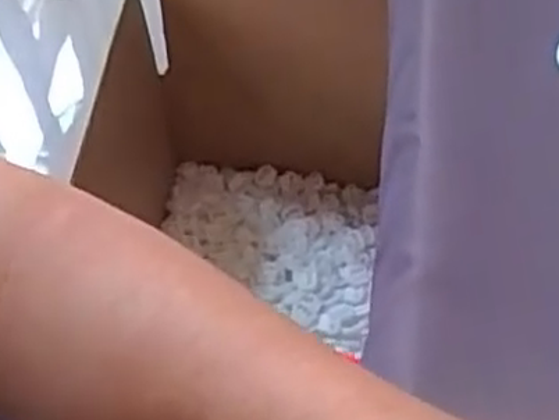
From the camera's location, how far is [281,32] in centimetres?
79.6

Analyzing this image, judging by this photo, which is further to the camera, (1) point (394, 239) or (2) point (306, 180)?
(2) point (306, 180)

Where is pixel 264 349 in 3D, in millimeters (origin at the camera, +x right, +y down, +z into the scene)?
(-4, 38, 255)

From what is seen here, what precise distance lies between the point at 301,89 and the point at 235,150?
0.11 meters

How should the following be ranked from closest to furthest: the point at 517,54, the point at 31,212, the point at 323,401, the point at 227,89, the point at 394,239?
the point at 323,401 → the point at 31,212 → the point at 394,239 → the point at 517,54 → the point at 227,89

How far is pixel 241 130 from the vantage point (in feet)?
2.95

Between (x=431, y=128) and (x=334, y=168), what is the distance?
567mm

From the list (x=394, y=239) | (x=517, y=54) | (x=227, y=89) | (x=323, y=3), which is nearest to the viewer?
(x=394, y=239)

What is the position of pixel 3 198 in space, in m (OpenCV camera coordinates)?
(-0.084, -0.004, 0.289)

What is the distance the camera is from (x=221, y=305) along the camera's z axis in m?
0.27

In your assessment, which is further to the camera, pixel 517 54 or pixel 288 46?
pixel 288 46

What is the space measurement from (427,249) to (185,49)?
532mm

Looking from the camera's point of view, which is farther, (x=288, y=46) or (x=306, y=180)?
(x=306, y=180)

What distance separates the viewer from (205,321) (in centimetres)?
26.2

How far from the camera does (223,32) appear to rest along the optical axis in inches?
31.52

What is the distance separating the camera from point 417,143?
362 millimetres

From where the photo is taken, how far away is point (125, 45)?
80.8 centimetres

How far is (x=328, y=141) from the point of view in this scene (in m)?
0.90

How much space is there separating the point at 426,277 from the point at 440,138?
0.208ft

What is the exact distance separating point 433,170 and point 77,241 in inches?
5.49

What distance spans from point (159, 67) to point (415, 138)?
50.8 cm

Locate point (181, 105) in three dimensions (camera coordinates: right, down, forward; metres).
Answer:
(-0.091, -0.097, 0.879)

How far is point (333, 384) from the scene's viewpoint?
0.24m
